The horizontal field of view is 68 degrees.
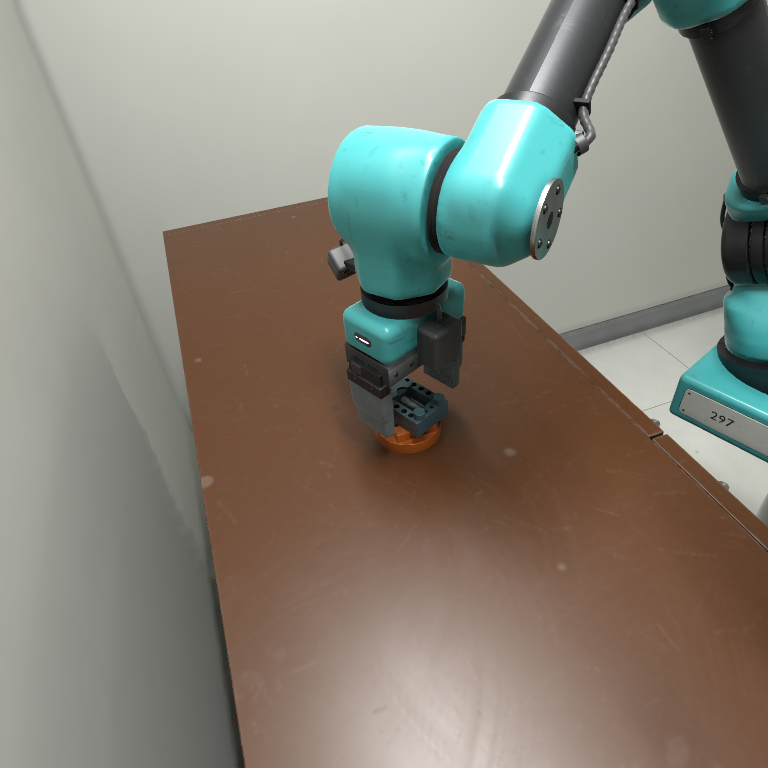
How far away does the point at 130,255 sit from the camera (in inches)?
56.39

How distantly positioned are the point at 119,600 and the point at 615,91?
175.0cm

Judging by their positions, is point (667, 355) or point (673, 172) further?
point (667, 355)

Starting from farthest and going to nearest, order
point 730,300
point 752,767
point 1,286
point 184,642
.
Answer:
point 184,642
point 730,300
point 1,286
point 752,767

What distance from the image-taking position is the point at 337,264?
515 mm

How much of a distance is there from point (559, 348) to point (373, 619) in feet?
1.223

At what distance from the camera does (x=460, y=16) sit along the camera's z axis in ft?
4.488

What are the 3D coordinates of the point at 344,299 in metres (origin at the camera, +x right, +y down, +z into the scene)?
(-0.052, -0.111, 0.748)

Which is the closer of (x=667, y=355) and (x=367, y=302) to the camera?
(x=367, y=302)

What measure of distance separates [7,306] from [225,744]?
2.800 ft

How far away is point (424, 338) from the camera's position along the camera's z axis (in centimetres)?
44.0

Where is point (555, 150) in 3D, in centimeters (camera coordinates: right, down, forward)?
(10.4, -14.2, 34.6)

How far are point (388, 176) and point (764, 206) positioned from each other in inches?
23.25

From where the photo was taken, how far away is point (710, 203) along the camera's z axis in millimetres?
2025

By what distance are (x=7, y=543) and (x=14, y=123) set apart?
676 millimetres

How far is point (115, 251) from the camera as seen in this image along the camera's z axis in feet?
4.565

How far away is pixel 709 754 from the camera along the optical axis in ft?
1.100

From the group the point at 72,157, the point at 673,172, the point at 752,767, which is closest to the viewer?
the point at 752,767

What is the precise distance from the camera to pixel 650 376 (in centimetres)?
208.7

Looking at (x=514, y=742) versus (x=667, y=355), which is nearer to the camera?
(x=514, y=742)

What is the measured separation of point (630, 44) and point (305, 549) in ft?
5.580

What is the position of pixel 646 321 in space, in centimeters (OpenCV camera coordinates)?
(104.6, -24.9, 226.9)

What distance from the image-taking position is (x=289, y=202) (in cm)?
149.3
